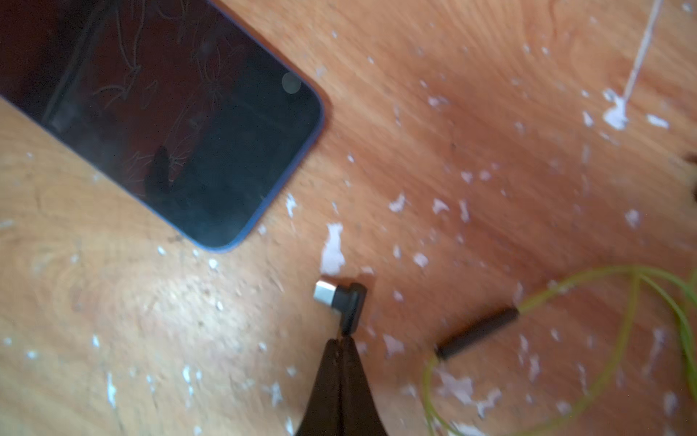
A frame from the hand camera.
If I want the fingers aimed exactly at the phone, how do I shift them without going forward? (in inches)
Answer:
left 3.0 and up 3.5
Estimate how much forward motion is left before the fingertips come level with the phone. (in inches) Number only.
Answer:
1.6
